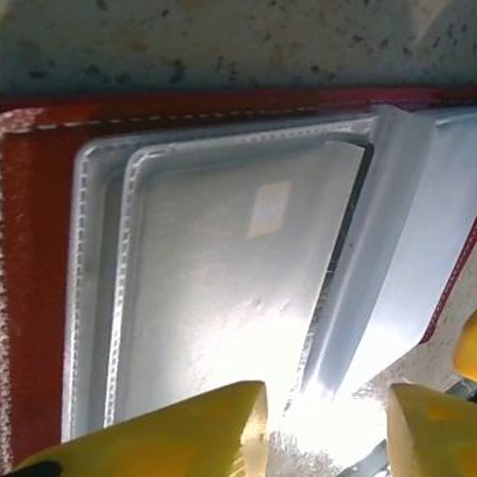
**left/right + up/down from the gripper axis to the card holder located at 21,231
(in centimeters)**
left 4.0, then up 3.9

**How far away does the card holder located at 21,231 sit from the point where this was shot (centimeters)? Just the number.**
6.9

